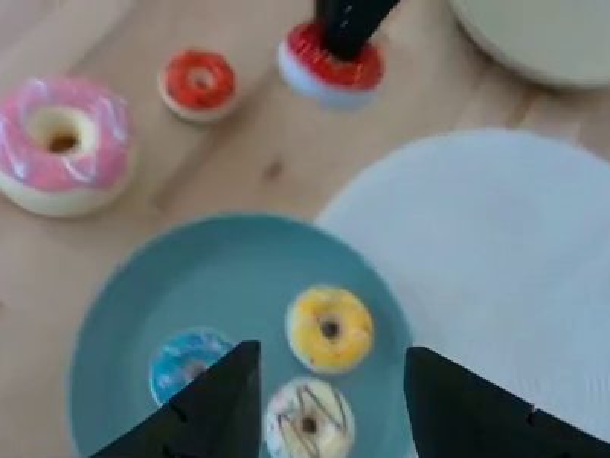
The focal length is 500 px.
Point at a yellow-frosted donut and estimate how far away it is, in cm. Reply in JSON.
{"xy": [327, 321], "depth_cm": 28.5}
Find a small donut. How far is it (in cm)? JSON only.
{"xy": [58, 139], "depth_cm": 28.8}
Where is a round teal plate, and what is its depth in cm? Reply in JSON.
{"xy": [218, 275], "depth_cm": 30.0}
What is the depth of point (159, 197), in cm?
31.1
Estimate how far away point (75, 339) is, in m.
0.276
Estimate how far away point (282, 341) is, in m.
0.295
